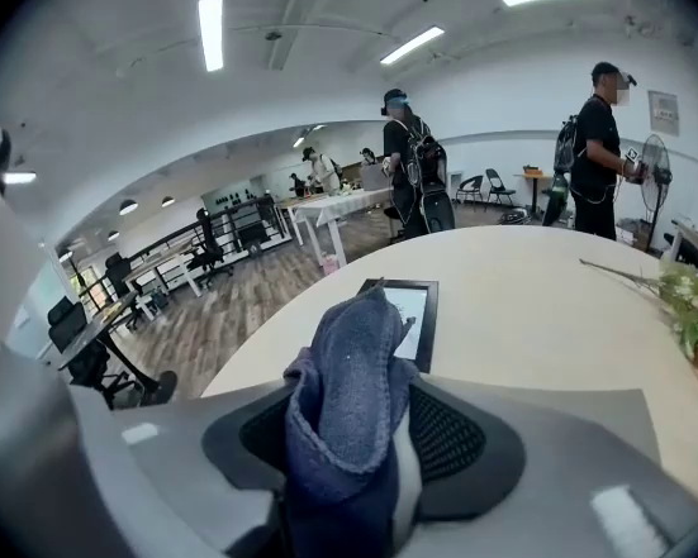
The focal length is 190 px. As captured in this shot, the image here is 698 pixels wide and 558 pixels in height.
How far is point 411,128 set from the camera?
3.846ft

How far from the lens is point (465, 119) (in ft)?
9.082

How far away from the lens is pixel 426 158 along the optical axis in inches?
47.75

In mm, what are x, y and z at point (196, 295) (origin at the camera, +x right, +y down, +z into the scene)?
(-2213, 231, 2370)

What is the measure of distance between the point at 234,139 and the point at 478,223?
14.274ft

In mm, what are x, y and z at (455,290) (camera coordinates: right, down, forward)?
(158, 17, 259)

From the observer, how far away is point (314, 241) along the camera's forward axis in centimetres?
223.0

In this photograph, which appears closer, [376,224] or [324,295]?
[324,295]

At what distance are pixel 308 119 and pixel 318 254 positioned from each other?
2991 mm

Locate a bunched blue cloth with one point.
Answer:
[349,427]

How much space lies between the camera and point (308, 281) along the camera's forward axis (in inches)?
83.96

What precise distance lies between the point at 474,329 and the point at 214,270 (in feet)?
11.768

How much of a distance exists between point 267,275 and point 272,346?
247.3cm

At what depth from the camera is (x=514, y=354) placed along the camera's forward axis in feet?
0.480

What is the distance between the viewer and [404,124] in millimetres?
1177

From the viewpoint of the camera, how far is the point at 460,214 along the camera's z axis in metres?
3.124

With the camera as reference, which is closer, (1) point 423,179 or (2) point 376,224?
(1) point 423,179

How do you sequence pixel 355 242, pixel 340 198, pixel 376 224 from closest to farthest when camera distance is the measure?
pixel 340 198 < pixel 355 242 < pixel 376 224
